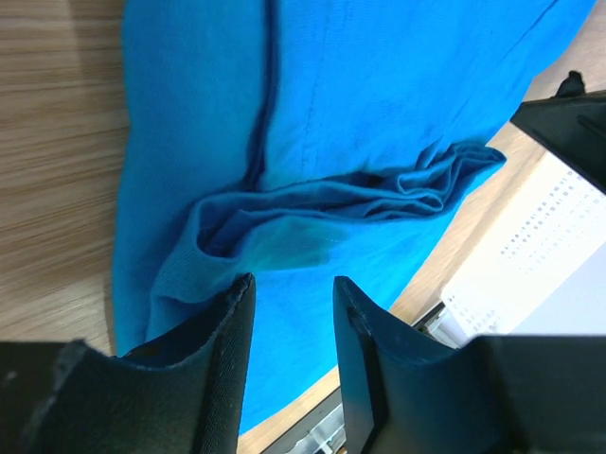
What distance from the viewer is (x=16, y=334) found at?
9.4 centimetres

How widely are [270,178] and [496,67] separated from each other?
0.131 m

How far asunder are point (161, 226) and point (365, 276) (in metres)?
0.136

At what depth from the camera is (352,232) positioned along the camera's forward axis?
0.155 meters

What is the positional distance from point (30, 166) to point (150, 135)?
23mm

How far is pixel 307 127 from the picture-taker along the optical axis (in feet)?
0.361

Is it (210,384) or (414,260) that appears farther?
(414,260)

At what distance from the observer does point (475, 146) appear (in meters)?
0.214

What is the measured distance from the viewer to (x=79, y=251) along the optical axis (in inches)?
3.58

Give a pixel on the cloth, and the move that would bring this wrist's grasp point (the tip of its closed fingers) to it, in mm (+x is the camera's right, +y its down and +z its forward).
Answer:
[379,94], offset (28, -63, -26)

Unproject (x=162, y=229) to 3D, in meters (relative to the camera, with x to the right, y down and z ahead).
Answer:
(-0.038, 0.000, 0.100)

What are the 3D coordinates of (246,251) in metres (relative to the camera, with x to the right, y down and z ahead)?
(-0.018, 0.007, 0.118)

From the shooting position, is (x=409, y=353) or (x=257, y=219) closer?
(x=409, y=353)

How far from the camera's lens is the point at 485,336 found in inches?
1.45

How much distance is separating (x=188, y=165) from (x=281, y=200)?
1.48 inches

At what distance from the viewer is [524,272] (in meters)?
0.471

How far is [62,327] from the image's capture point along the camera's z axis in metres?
0.103

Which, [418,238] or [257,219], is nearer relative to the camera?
[257,219]
